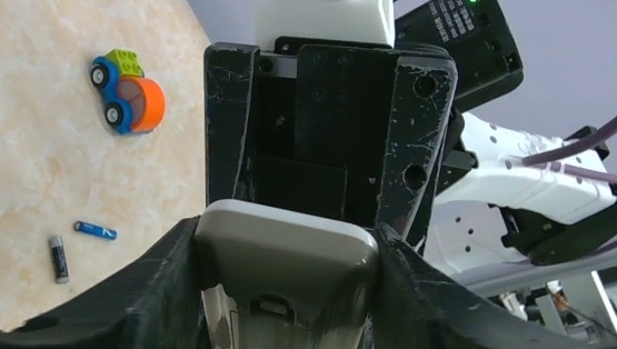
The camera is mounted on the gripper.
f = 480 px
[INFO] depth at the spot at pixel (155, 86): 54.5cm
[INFO] farther object (the spot at pixel (146, 241) | the spot at pixel (558, 146)): The spot at pixel (146, 241)
[INFO] Euclidean the spot at pixel (155, 86)–the spot at pixel (535, 55): 58.0cm
[INFO] estimated depth of the spot at pixel (535, 55): 76.3cm
[INFO] the spot at pixel (396, 263) or the spot at pixel (132, 298) in front: The spot at pixel (132, 298)
[INFO] the spot at pixel (382, 303) distance from viewpoint: 10.9cm
[INFO] Euclidean the spot at pixel (146, 241)–the spot at pixel (132, 298): 46.6cm
